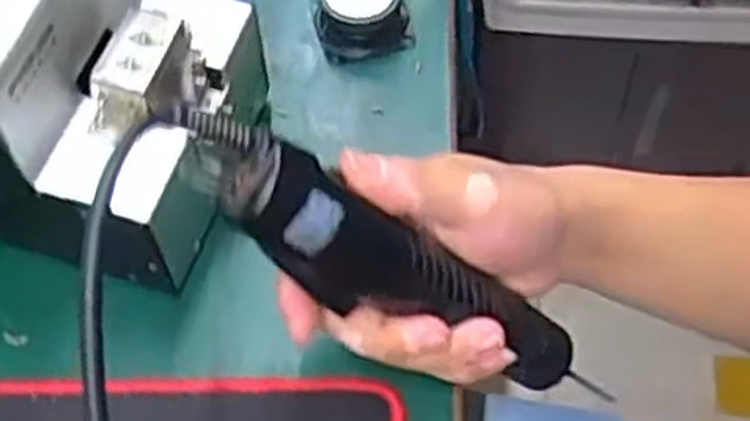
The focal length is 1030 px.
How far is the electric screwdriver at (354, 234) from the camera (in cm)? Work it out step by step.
Edges: (170, 107), (605, 401)
Physical size parallel to the image plane ≈ 21.3 cm
Size in the image = √((605 − 170)² + (401 − 107)²) = 525 px
Distance = focal length × physical size / size in the image = 1030 × 21.3 / 525 = 41.8 cm
